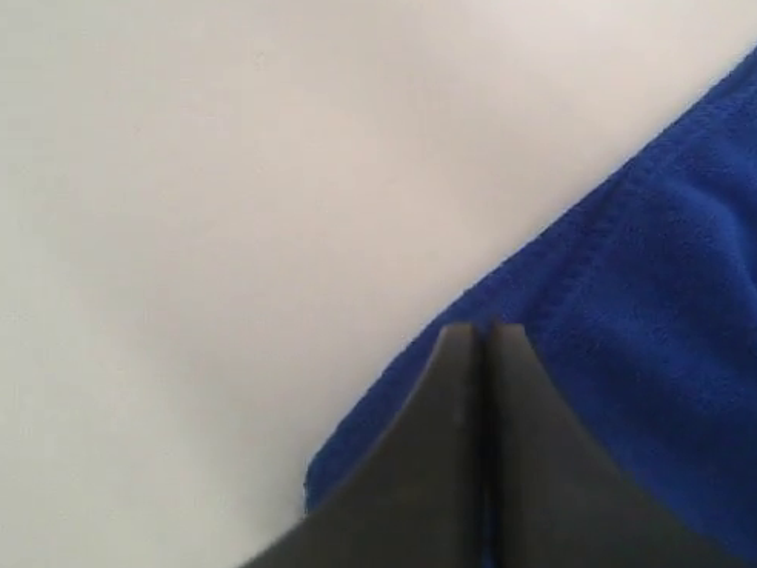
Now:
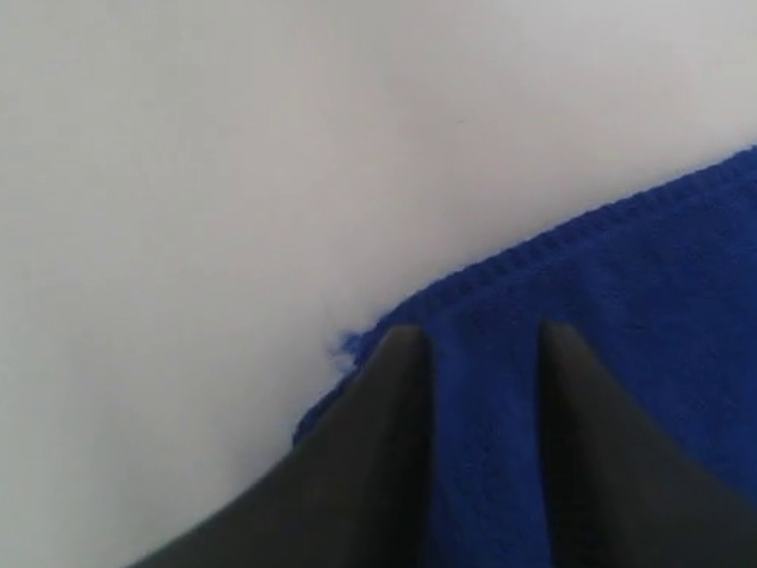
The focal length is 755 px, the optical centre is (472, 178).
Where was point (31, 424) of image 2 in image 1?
[92, 523]
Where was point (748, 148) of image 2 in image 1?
[662, 133]
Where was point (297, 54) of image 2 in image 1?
[250, 154]
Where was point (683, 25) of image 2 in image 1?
[584, 39]
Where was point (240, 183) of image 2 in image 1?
[224, 277]
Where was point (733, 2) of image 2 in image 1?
[625, 7]
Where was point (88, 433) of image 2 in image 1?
[141, 520]
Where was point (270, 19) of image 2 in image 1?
[220, 131]
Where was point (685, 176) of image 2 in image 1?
[609, 172]
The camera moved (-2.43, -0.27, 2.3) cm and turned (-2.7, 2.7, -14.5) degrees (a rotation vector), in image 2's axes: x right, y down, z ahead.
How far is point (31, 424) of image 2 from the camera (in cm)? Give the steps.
In image 1: (92, 523)
Lens distortion: small
Without the rotation = (92, 523) rotated by (2.7, -2.7, 14.5) degrees = (-18, 379)
Parallax in x = -18 - 31 = -49 px
Pixels from centre = -18 - 472 = -490 px
Depth = (focal length · move right - pixels from centre · move ahead) / parallax = (755 · (-2.43) - (-490) · 2.3) / (-49) = (-1834.65 - (-1127)) / (-49) = -707.65 / (-49) = 14.4 cm
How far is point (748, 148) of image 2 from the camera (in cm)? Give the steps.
In image 1: (662, 133)
Lens distortion: small
Without the rotation = (662, 133) rotated by (2.7, -2.7, 14.5) degrees = (635, 142)
Parallax in x = 635 - 748 = -113 px
Pixels from centre = 635 - 472 = 163 px
Depth = (focal length · move right - pixels from centre · move ahead) / parallax = (755 · (-2.43) - 163 · 2.3) / (-113) = (-1834.65 - 374.9) / (-113) = -2209.55 / (-113) = 19.6 cm
